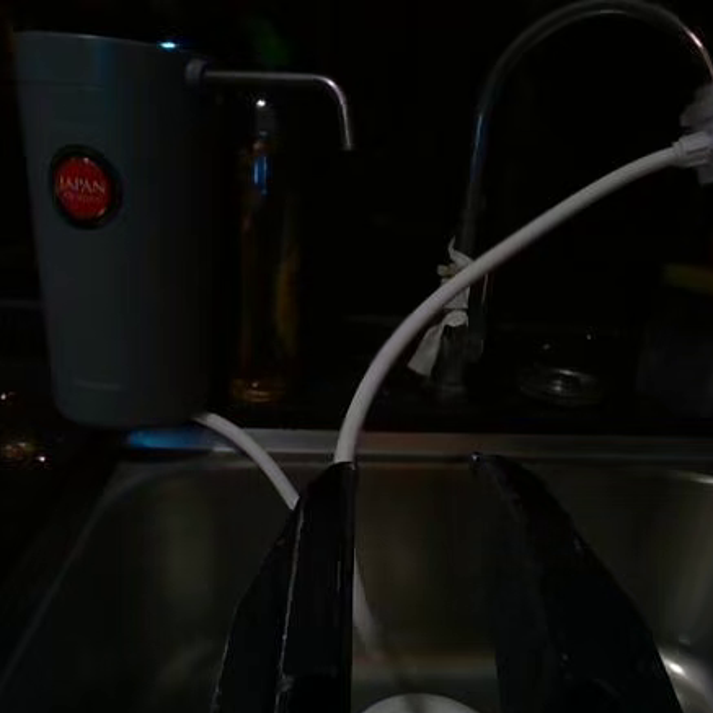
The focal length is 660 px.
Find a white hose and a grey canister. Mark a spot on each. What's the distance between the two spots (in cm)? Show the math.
White hose: at (671, 155), depth ≈ 41.3 cm
Grey canister: at (113, 123), depth ≈ 38.7 cm
Gap in the image plane ≈ 34.1 cm
Depth gap = 41.3 - 38.7 = 2.6 cm
Distance = √(gap in the image plane² + depth gap²) = √(34.1² + 2.6²) = 34.2 cm
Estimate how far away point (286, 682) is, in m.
0.063
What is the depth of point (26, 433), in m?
0.440
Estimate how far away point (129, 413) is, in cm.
45.3
